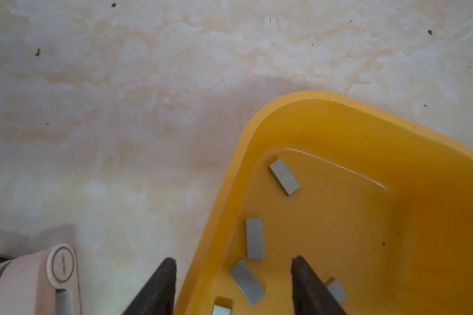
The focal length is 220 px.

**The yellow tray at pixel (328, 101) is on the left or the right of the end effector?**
right

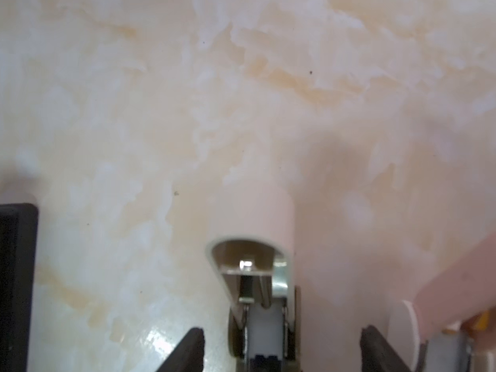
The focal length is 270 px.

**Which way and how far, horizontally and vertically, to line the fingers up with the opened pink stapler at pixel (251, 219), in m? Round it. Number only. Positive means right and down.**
(-0.01, -0.05)

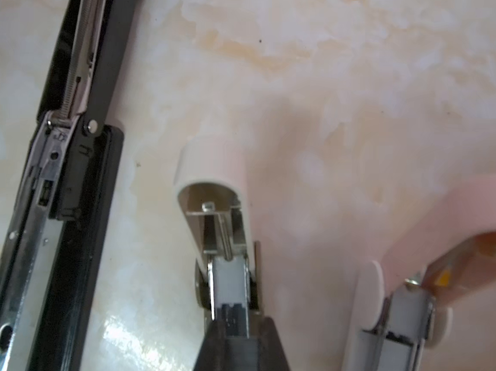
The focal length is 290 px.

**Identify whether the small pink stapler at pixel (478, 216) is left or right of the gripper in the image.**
right

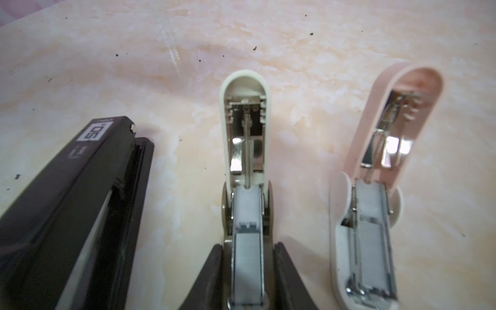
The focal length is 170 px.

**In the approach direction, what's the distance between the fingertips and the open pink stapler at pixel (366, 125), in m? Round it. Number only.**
0.02

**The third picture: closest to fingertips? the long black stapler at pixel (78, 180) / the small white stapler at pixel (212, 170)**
small white stapler

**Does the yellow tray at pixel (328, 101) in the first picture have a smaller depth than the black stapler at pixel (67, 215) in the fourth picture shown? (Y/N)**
N

